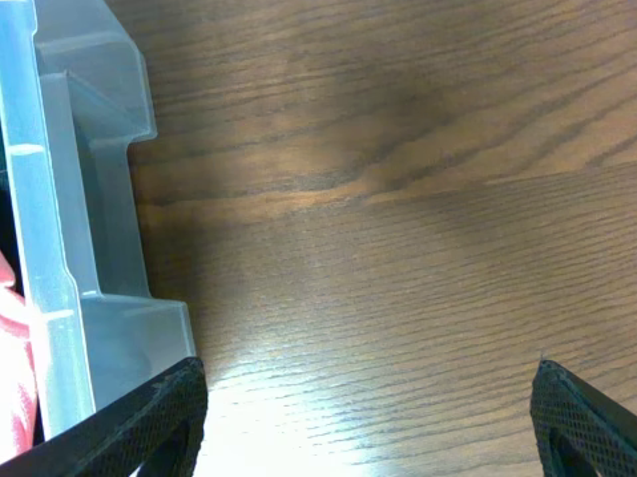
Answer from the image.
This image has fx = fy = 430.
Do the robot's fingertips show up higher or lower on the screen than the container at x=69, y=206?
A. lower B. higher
A
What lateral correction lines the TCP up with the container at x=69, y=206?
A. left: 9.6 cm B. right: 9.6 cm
A
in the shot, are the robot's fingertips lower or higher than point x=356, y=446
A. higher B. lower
A
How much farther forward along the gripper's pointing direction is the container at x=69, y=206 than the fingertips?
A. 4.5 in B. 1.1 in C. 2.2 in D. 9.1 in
C
